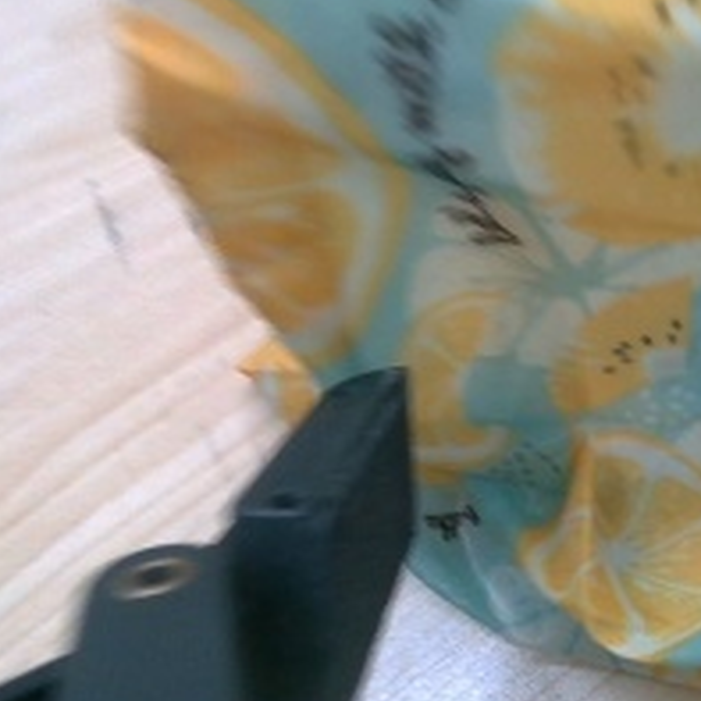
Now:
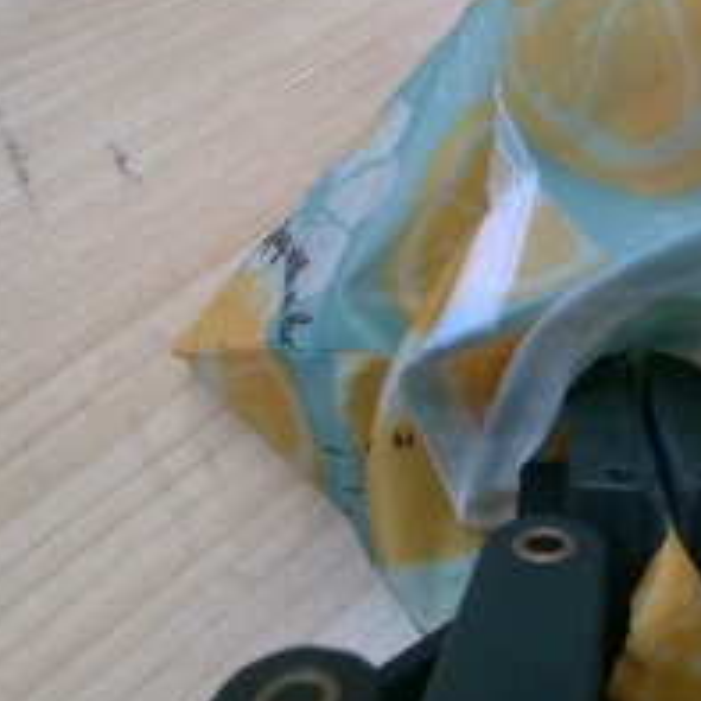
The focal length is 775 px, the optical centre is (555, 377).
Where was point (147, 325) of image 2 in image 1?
[215, 353]
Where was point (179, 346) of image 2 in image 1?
[243, 366]
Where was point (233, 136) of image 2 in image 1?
hidden
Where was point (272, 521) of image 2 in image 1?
hidden
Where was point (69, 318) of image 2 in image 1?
[152, 347]
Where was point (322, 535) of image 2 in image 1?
hidden
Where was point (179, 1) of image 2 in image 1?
hidden
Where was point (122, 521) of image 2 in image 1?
[194, 504]
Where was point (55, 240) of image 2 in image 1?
[141, 286]
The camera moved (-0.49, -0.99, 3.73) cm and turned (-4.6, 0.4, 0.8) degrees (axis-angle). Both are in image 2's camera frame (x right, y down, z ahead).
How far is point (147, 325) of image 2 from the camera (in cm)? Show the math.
Same point in image 1: (215, 353)
Lens distortion: small
Without the rotation = (215, 353) rotated by (4.6, -0.4, -0.8) degrees = (206, 295)
Shift in x = 206 - 147 = 59 px
Pixels from centre = 206 - 555 = -349 px
Depth = (focal length × move right - pixels from centre × move ahead) / shift = (775 × (-0.49) - (-349) × 3.73) / 59 = (-379.75 - (-1301.77)) / 59 = 922.02 / 59 = 15.6 cm
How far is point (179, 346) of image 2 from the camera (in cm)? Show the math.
Same point in image 1: (243, 366)
Lens distortion: small
Without the rotation = (243, 366) rotated by (4.6, -0.4, -0.8) degrees = (235, 308)
Shift in x = 235 - 179 = 56 px
Pixels from centre = 235 - 555 = -320 px
Depth = (focal length × move right - pixels from centre × move ahead) / shift = (775 × (-0.49) - (-320) × 3.73) / 56 = (-379.75 - (-1193.6)) / 56 = 813.85 / 56 = 14.5 cm
